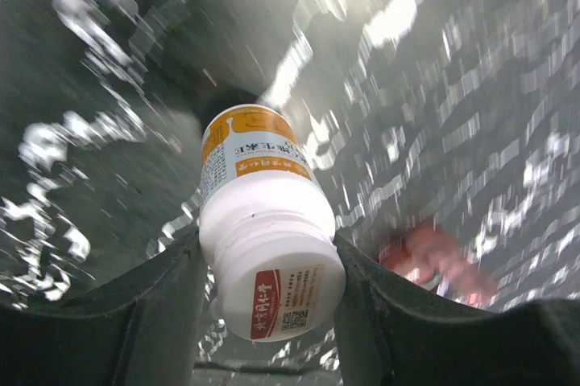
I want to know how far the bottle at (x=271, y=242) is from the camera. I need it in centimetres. 9.5
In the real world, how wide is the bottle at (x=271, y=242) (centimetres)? 4.7
